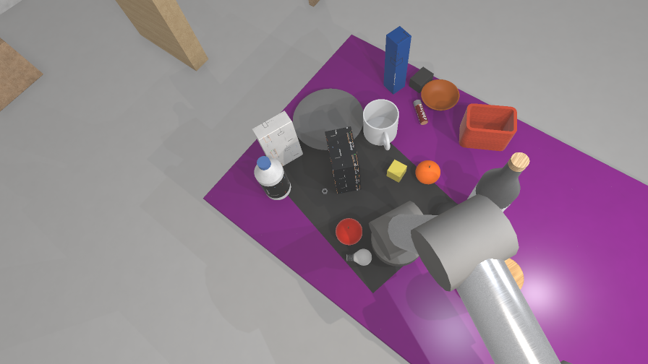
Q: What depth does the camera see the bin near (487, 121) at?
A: 1019mm
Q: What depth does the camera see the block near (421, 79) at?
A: 1076mm
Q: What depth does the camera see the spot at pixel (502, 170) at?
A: 717mm
